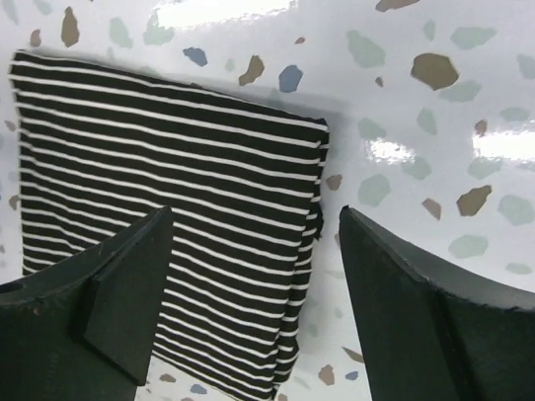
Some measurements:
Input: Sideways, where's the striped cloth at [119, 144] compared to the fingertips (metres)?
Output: left by 0.089 metres
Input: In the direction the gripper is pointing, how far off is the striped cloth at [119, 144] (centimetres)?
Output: 9.3 centimetres
